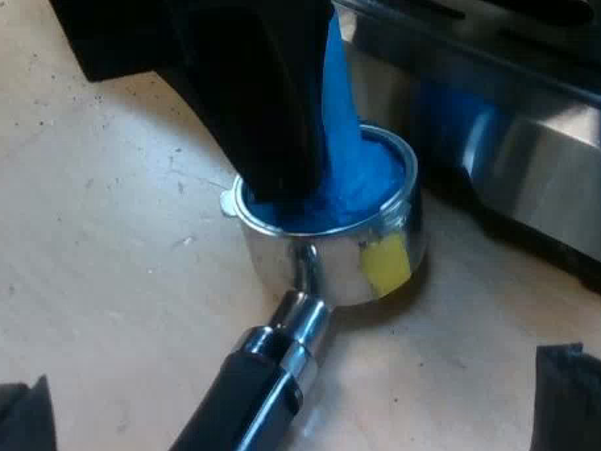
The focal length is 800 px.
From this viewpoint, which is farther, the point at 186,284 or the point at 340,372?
the point at 186,284

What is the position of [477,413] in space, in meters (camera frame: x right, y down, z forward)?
(0.052, 0.056, 0.240)

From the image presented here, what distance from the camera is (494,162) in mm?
265

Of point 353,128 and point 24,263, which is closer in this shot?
point 353,128

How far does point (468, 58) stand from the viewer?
26.6 centimetres

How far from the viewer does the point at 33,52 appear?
381 millimetres

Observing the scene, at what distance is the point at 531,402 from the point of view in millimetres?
241

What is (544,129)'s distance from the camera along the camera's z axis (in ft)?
0.811

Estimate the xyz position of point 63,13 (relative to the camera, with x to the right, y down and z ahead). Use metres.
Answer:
(-0.042, -0.038, 0.145)

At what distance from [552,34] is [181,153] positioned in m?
0.146

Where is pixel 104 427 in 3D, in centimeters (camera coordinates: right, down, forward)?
(-5.9, 6.2, 24.2)

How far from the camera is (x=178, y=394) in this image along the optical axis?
249mm

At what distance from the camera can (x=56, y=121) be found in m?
0.344

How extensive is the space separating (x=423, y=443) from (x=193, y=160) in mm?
149

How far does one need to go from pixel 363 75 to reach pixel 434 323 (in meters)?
0.091

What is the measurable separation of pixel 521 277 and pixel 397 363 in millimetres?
55

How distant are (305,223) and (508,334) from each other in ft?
0.251

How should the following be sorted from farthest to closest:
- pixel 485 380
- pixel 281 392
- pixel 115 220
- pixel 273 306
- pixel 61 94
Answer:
pixel 61 94, pixel 115 220, pixel 273 306, pixel 485 380, pixel 281 392

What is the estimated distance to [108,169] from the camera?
0.322m

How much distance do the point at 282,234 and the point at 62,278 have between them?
0.093 m

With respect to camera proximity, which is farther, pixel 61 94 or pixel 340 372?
pixel 61 94

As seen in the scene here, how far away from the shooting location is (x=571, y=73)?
25.5 centimetres

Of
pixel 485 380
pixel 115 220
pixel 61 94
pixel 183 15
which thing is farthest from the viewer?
pixel 61 94
